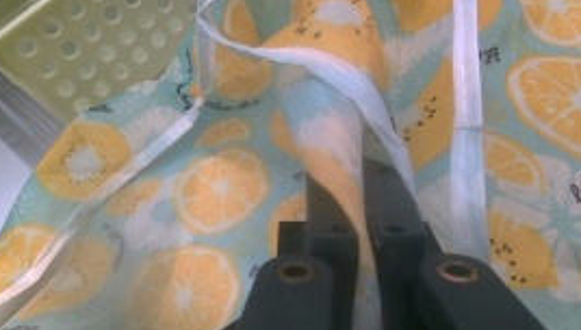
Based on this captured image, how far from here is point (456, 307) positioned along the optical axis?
0.207 ft

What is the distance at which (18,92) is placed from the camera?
0.34m

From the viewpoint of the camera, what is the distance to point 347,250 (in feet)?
0.27

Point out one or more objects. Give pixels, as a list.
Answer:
- bag (540, 94)

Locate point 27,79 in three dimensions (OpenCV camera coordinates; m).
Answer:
(-0.133, -0.043, 0.242)

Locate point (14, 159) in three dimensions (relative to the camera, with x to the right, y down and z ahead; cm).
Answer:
(-17.2, -0.3, 29.7)

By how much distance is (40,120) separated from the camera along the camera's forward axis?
312mm

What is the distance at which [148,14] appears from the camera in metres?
0.28

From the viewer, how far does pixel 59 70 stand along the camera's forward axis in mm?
252

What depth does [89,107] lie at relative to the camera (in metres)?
0.28

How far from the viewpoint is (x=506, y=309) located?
0.06 metres
